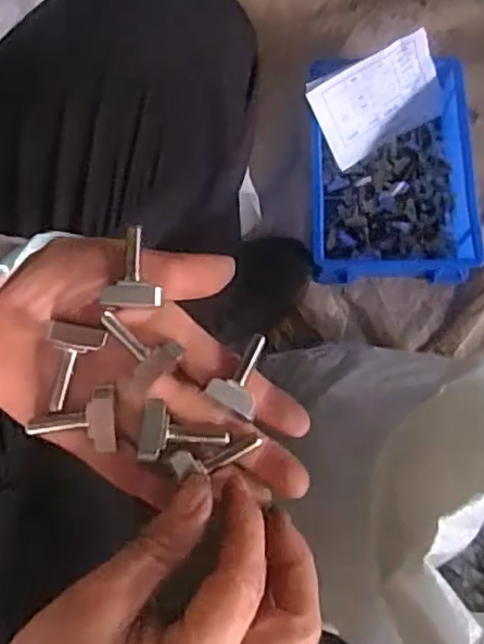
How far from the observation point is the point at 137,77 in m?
0.35

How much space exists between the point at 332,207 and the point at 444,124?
169mm

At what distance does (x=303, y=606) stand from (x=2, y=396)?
5.78 inches

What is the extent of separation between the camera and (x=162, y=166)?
371 millimetres

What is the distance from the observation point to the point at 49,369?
11.06 inches

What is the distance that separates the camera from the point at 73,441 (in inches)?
11.12

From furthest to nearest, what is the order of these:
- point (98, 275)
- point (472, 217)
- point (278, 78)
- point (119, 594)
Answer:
1. point (278, 78)
2. point (472, 217)
3. point (98, 275)
4. point (119, 594)

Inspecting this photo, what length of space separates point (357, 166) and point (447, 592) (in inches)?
20.02

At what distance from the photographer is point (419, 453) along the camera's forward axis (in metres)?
0.35

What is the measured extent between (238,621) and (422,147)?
23.90 inches

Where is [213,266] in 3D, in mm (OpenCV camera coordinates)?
(-12, -26, 290)

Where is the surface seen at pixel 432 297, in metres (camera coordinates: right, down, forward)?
(0.211, -0.029, 0.709)

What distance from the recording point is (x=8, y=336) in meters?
0.29

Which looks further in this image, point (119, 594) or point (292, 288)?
point (292, 288)

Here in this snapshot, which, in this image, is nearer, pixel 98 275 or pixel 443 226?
pixel 98 275

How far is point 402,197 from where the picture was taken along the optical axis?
70.0 cm

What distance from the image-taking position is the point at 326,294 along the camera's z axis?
712 mm

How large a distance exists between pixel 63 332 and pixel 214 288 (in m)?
0.07

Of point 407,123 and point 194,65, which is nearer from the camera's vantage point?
point 194,65

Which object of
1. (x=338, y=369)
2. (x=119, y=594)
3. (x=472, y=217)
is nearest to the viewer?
(x=119, y=594)

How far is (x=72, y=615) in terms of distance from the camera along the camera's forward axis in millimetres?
242

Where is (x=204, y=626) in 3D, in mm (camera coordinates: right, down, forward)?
(-11, 97, 235)

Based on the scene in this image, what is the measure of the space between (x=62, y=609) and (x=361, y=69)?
58.6 centimetres
